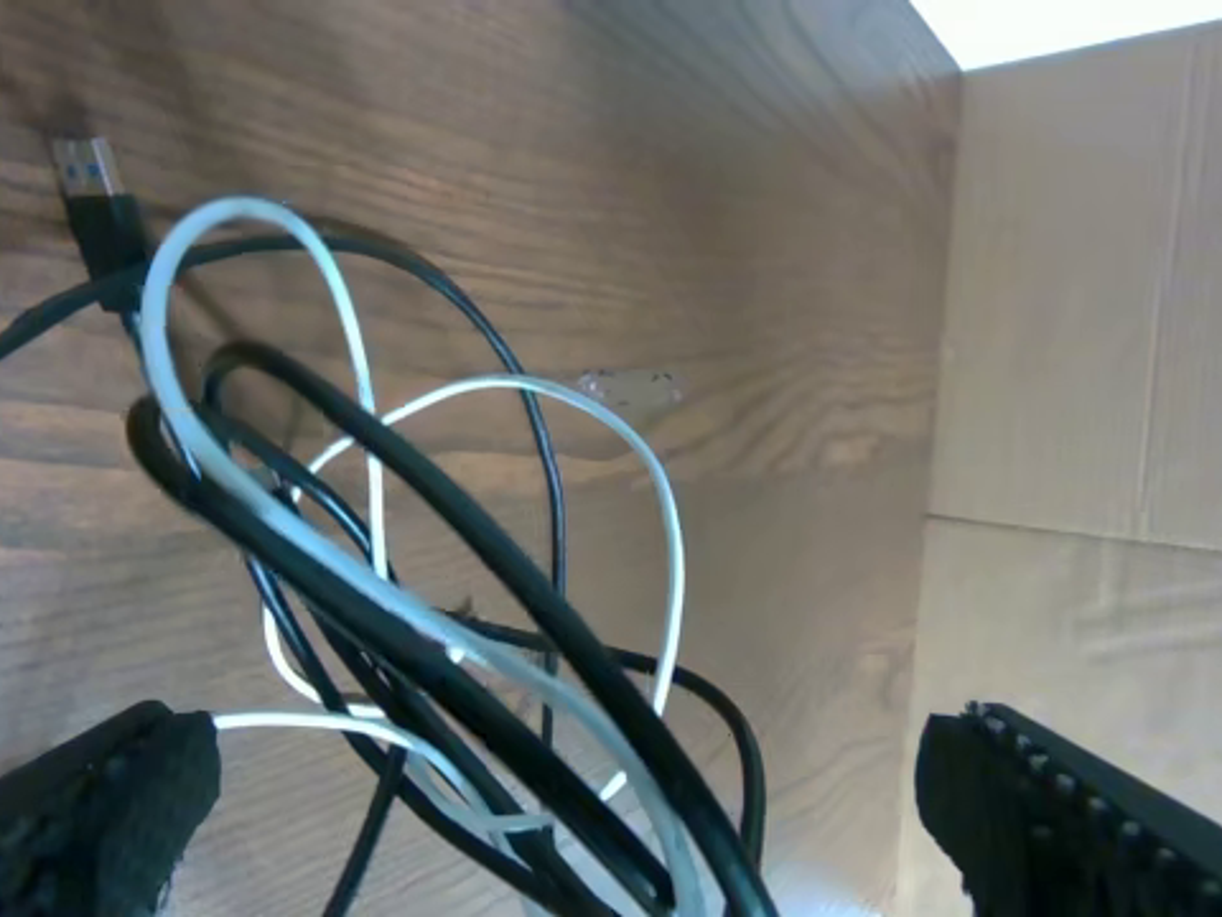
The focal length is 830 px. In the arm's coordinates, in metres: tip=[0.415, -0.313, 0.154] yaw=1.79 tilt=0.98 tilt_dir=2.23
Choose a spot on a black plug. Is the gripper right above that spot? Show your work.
Black plug: pixel (87, 174)
Spot straight below the gripper: (13, 562)
Gap right in the picture ≈ 0.018 m
Gap up in the picture ≈ 0.091 m
Picture right, in the arm's axes = (cos(yaw), sin(yaw)) = (cos(1.79), sin(1.79)) = (-0.217, 0.976)
Picture up, in the arm's axes = (-sin(yaw), cos(yaw)) = (-0.976, -0.217)
Move = gap right × picture right + gap up × picture up = 0.018 × (-0.217, 0.976) + 0.091 × (-0.976, -0.217) = (-0.093, -0.002) m
Goal = tip + move = (0.415, -0.313) + (-0.093, -0.002) = (0.322, -0.315) m
Length of the move = √((-0.093)² + (-0.002)²) = 0.093 m
Lined up (within 0.02 m)? 0.093 ≥ 0.02, so no
